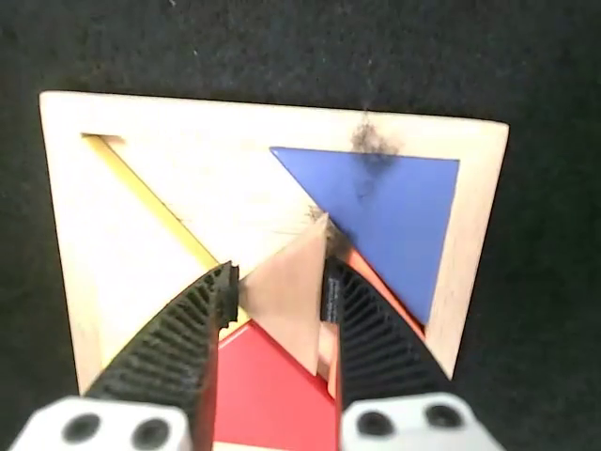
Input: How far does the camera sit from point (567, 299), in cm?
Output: roughly 12.5 centimeters
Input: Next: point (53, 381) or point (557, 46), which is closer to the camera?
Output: point (557, 46)
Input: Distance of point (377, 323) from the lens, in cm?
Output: roughly 10.3 centimeters
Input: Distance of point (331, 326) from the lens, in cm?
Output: roughly 13.3 centimeters
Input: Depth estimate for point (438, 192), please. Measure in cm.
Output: roughly 11.3 centimeters
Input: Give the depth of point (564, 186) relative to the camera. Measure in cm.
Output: roughly 11.5 centimeters
